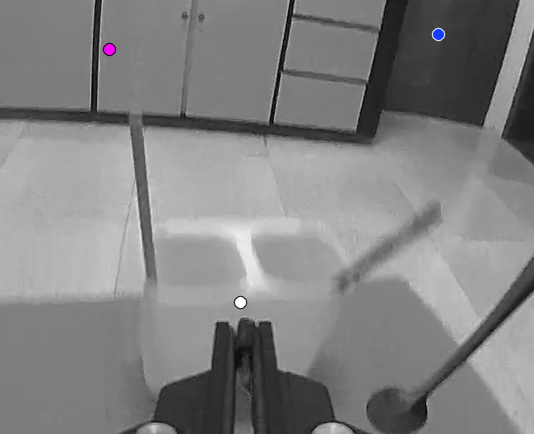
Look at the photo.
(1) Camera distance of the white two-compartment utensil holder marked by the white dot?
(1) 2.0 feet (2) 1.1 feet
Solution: 2
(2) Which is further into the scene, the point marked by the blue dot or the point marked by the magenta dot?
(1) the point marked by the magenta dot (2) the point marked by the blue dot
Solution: 2
